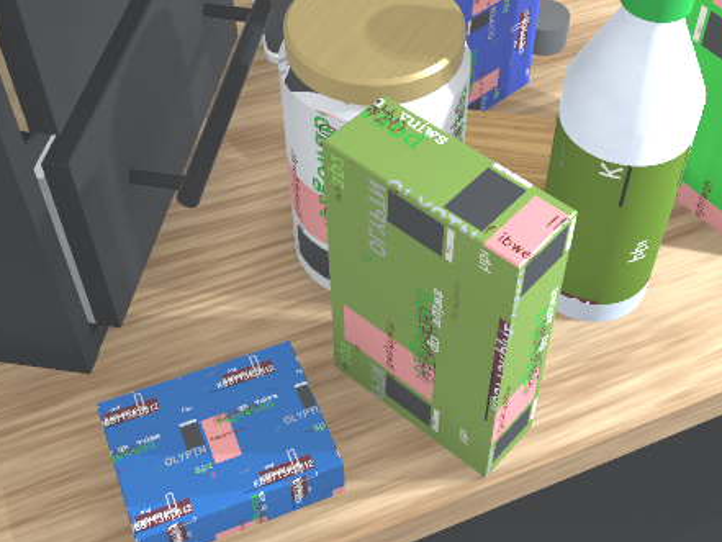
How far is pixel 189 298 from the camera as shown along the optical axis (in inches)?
21.87

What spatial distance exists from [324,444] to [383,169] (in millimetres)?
137

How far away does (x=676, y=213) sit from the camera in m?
0.589

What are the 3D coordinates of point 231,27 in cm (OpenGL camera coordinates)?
(-7.8, 14.8, -64.9)

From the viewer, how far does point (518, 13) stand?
1.975 feet

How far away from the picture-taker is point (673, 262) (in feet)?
1.858

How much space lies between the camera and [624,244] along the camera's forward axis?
0.494 m

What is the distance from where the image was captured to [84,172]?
456 mm

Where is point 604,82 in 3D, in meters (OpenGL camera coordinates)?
(0.102, 0.079, -0.436)

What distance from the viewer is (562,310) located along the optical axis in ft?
1.783

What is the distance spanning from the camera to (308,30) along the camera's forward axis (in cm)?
45.7

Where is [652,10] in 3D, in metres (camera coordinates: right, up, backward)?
(0.115, 0.103, -0.409)

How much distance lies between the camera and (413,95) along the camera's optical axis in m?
0.445
